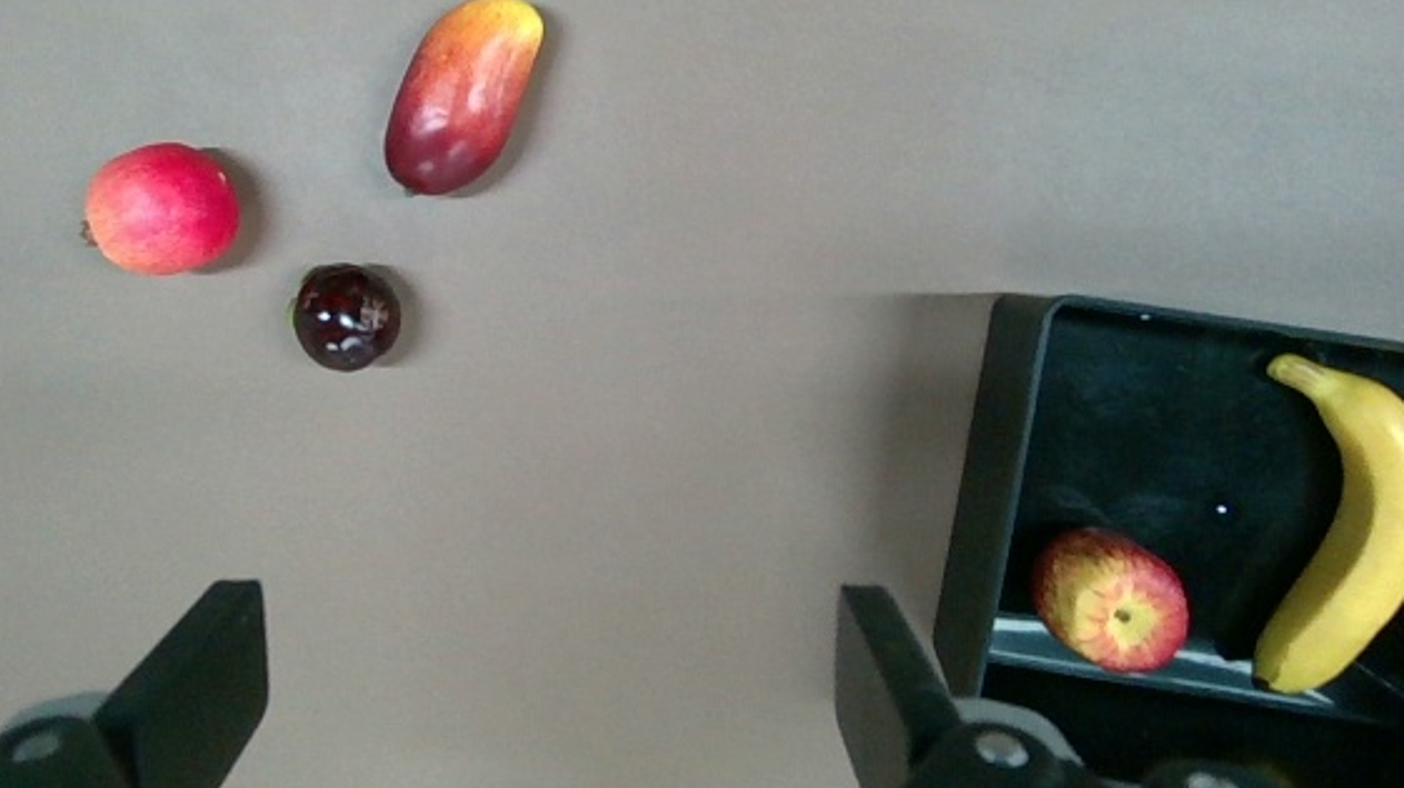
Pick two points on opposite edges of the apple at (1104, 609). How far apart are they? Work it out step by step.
Physical size ≈ 6.4 cm
Edge pixels: (1079, 651), (1141, 549)
Size in the image = √((1141 - 1079)² + (651 - 549)²) = 119 px
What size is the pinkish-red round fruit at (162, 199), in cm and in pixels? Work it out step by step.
Physical size ≈ 7.2 cm
Edge pixels: (162, 143), (162, 273)
Size in the image = 273 - 143 = 130 px
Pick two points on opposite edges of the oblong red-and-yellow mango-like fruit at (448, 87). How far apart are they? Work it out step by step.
Physical size ≈ 6.3 cm
Edge pixels: (405, 72), (516, 112)
Size in the image = √((516 - 405)² + (112 - 72)²) = 118 px
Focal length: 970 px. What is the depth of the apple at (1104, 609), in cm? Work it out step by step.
Depth = focal length · physical size / size in the image = 970 · 6.4 / 119 = 52.2 cm
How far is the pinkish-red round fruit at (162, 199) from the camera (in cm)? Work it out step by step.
Depth = focal length · physical size / size in the image = 970 · 7.2 / 130 = 53.7 cm
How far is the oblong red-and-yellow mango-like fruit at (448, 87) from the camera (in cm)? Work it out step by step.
Depth = focal length · physical size / size in the image = 970 · 6.3 / 118 = 51.8 cm
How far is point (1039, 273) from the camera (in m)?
0.559
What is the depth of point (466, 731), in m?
0.608
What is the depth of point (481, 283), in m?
0.581
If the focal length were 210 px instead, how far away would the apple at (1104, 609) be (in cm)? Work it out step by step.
Depth = focal length · physical size / size in the image = 210 · 6.4 / 119 = 11.3 cm
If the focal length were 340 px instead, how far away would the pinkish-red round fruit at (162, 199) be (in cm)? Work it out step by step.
Depth = focal length · physical size / size in the image = 340 · 7.2 / 130 = 18.8 cm
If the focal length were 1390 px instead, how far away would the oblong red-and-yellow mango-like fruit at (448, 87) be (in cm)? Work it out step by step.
Depth = focal length · physical size / size in the image = 1390 · 6.3 / 118 = 74.2 cm
